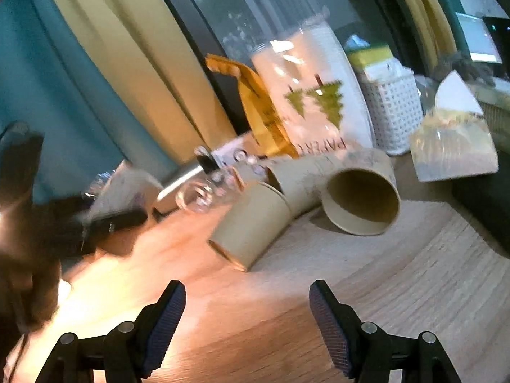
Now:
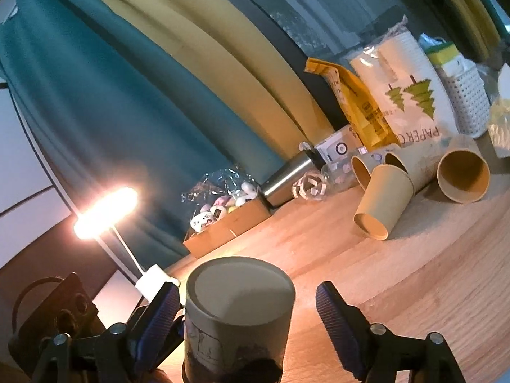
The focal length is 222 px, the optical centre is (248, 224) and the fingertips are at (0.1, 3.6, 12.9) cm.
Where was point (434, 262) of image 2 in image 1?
[296, 312]
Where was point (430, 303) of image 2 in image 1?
[276, 368]
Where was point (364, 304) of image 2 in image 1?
[202, 349]
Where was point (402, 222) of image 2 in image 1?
[272, 250]
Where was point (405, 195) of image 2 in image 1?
[275, 219]
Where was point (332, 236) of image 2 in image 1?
[198, 256]
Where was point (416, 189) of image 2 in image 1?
[297, 212]
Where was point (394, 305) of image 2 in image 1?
[234, 359]
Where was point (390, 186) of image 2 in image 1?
[253, 208]
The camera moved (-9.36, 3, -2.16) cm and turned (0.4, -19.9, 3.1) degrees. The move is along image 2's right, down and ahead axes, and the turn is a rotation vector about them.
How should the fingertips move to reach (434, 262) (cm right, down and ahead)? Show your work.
Same point in image 1: (296, 312)
Lens distortion: too large to triangulate
Estimated depth ≈ 16.4 cm
Right of the camera ≈ 19.0 cm
Down from the camera ≈ 3.9 cm
From the fingertips = (right, down, depth) - fingertips = (19.0, 3.9, 16.4) - (0.1, 3.6, 12.9) = (18.9, 0.3, 3.5) cm
Would the fingertips close on that exact spot? no
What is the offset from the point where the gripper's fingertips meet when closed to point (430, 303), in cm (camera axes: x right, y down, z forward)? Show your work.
Same point in image 1: (276, 368)
Lens distortion: too large to triangulate
Estimated depth ≈ 13.9 cm
Right of the camera ≈ 16.3 cm
Down from the camera ≈ 7.2 cm
From the fingertips = (right, down, depth) - fingertips = (16.3, 7.2, 13.9) - (0.1, 3.6, 12.9) = (16.2, 3.6, 1.0) cm
Would the fingertips close on that exact spot? no
